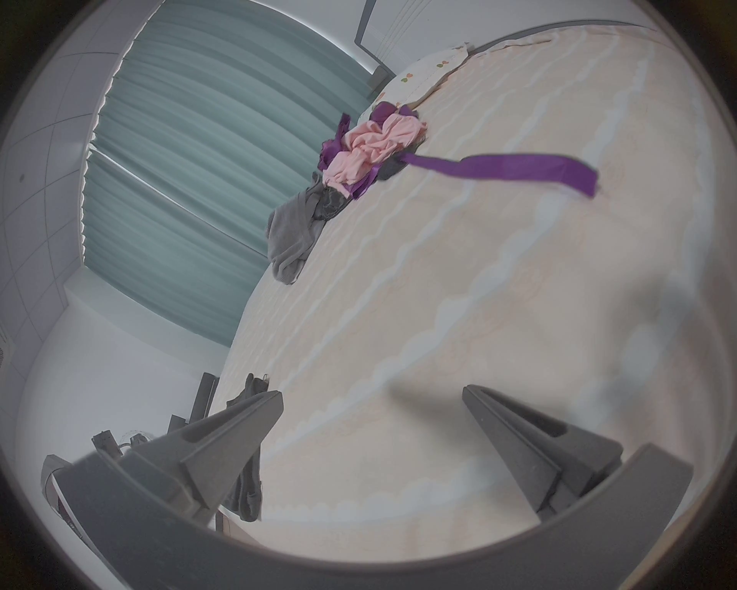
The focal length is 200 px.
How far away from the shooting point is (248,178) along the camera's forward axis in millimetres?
1256

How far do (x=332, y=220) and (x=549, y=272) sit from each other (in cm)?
44.0

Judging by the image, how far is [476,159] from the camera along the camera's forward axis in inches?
5.00

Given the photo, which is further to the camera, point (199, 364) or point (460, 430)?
point (199, 364)

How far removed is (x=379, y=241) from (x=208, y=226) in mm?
1925

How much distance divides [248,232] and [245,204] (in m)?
0.258

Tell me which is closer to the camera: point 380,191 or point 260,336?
point 380,191

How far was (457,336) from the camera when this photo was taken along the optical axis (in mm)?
97

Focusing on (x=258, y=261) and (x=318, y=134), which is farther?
(x=258, y=261)

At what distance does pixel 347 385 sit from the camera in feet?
0.472

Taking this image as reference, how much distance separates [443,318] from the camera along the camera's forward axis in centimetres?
10.9

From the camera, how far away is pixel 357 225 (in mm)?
293

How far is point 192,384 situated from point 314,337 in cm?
286.1

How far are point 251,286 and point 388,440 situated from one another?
7.112 ft

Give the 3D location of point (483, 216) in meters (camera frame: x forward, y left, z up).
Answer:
(0.115, -0.076, 0.052)

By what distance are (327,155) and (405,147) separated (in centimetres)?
17.6

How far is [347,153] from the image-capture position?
0.342 meters

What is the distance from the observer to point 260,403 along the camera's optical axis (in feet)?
0.236

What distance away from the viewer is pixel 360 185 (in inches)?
14.41

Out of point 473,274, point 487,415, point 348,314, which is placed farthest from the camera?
point 348,314

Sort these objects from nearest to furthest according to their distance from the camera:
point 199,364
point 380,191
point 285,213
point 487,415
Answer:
point 487,415 < point 380,191 < point 285,213 < point 199,364

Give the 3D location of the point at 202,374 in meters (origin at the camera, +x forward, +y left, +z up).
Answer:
(1.926, 2.066, -0.980)

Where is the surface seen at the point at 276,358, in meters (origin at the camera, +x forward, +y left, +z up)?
(0.305, 0.153, -0.104)
